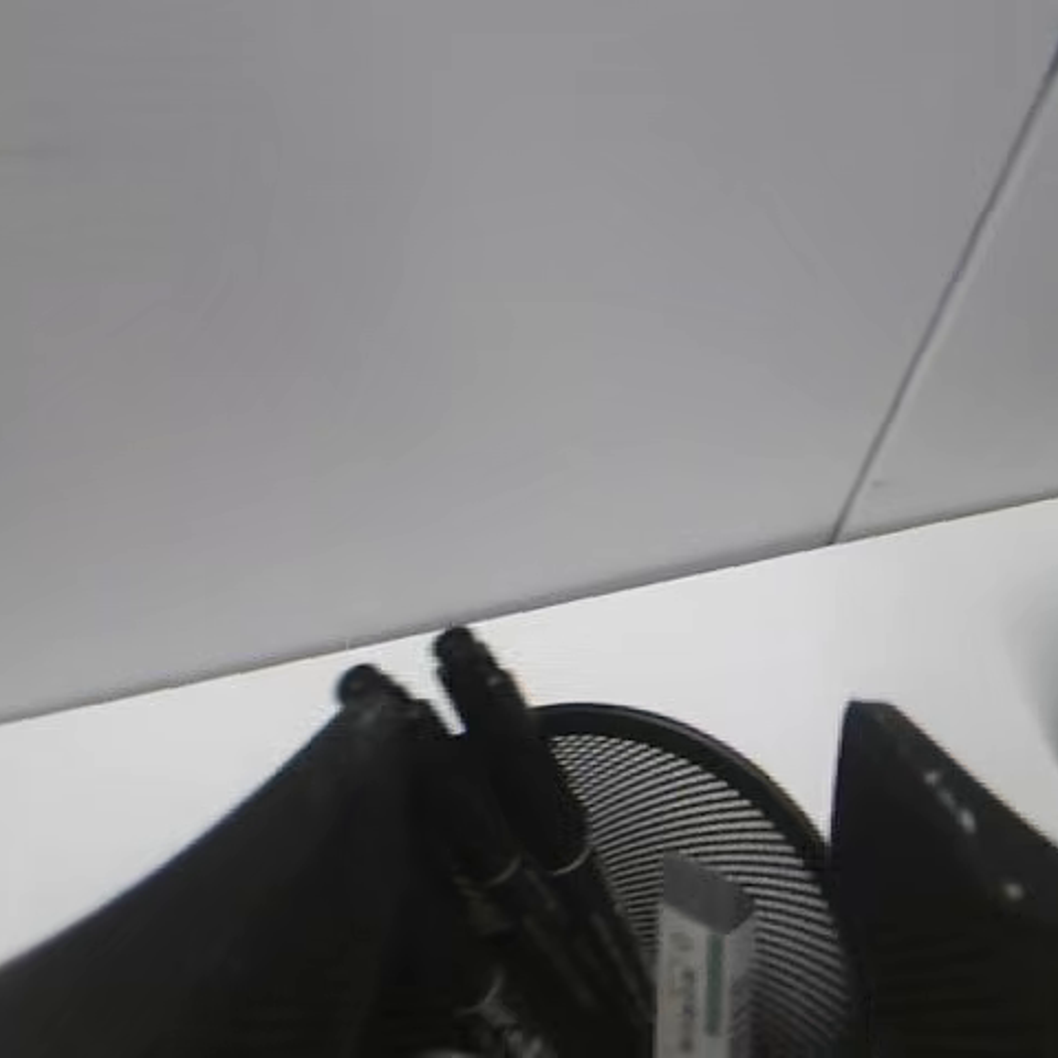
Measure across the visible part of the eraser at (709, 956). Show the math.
Actual span ≈ 1.6 cm
Edges: (656, 954), (755, 959)
Span in the image = √((755 - 656)² + (959 - 954)²) = 99 px
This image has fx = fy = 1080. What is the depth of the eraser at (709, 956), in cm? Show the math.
Distance from the camera = focal length × actual span / span in the image = 1080 × 1.6 / 99 = 17.5 cm
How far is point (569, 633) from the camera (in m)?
0.324
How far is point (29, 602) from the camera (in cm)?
24.4
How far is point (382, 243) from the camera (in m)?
0.214
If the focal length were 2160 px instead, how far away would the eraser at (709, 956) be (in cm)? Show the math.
Distance from the camera = focal length × actual span / span in the image = 2160 × 1.6 / 99 = 34.9 cm
